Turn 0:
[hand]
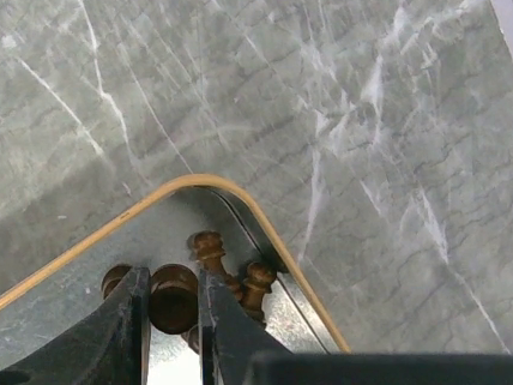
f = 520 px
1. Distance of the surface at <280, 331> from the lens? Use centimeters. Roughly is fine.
It's about 21 cm away.
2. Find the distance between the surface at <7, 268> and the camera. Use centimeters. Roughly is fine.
Estimated at 19 cm.
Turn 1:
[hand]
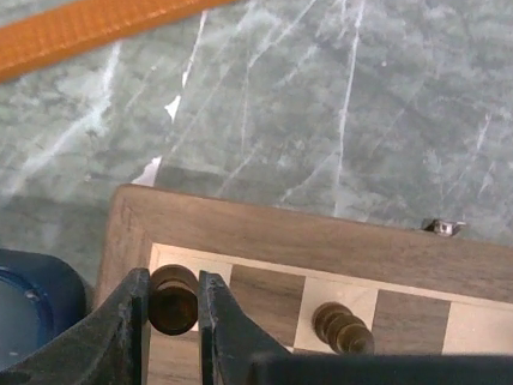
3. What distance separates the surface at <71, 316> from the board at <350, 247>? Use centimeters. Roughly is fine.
Estimated: 12 cm.
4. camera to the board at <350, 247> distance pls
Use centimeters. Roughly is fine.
That's 22 cm.
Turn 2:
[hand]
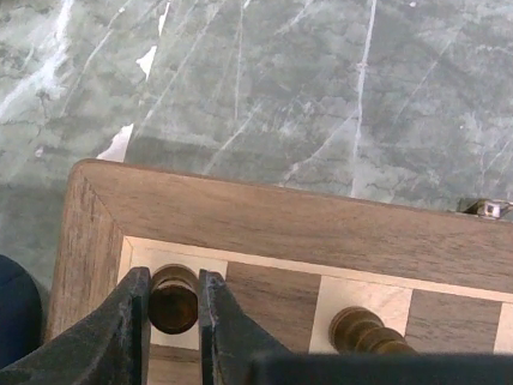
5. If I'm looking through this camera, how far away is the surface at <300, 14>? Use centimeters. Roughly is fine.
I'd say 19 cm.
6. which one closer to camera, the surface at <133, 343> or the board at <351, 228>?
The surface at <133, 343> is the nearer one.
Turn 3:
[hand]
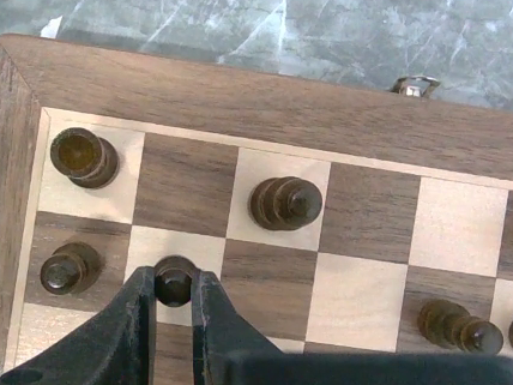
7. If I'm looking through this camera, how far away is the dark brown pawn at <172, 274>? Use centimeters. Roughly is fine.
Roughly 14 cm.
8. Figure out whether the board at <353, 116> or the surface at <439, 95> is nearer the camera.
That's the board at <353, 116>.
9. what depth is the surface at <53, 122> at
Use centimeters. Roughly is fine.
Approximately 16 cm.
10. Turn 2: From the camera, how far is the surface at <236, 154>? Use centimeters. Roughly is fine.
That's 19 cm.
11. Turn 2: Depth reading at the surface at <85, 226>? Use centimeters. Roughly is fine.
Looks like 16 cm.
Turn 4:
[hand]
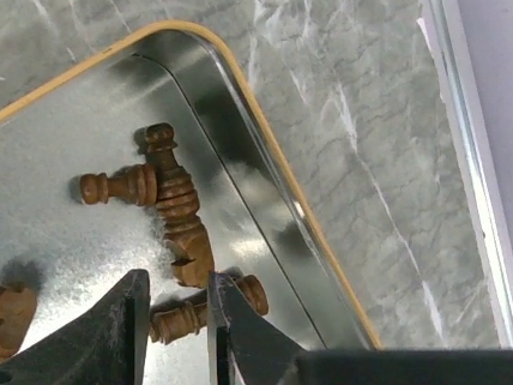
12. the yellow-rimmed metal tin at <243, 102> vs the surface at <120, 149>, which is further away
It would be the surface at <120, 149>.
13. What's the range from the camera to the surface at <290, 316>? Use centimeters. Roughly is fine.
Close to 24 cm.
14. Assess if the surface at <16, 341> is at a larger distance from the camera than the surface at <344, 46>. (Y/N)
N
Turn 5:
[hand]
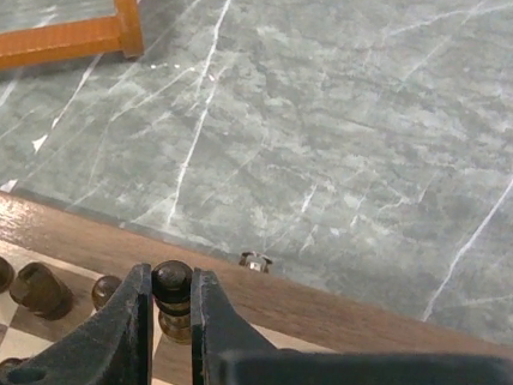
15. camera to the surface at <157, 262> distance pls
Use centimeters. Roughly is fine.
Roughly 22 cm.
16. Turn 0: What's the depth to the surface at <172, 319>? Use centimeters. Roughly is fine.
Its depth is about 14 cm.
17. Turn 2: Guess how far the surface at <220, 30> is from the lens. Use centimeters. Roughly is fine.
19 cm from the camera.
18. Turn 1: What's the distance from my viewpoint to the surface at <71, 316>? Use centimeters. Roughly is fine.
Around 20 cm.
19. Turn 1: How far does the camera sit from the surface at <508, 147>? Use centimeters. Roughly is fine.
About 25 cm from the camera.
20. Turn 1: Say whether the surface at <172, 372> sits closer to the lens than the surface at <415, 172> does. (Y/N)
Y
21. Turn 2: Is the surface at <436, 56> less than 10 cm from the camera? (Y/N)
N
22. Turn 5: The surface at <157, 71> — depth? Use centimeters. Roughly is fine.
Roughly 29 cm.
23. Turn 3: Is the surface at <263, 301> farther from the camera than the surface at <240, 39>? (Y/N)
N
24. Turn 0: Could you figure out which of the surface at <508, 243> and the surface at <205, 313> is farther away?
Looks like the surface at <508, 243>.
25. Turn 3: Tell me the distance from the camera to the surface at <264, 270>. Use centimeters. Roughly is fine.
I'd estimate 17 cm.
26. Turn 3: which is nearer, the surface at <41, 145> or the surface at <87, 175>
The surface at <87, 175>.
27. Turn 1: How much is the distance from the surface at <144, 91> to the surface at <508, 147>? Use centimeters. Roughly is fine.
Looks like 17 cm.
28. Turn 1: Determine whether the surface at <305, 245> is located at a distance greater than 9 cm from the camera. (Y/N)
Y
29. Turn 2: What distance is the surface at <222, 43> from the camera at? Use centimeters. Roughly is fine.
About 19 cm from the camera.
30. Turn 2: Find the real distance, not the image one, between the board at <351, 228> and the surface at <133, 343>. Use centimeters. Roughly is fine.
It comes to 8 cm.
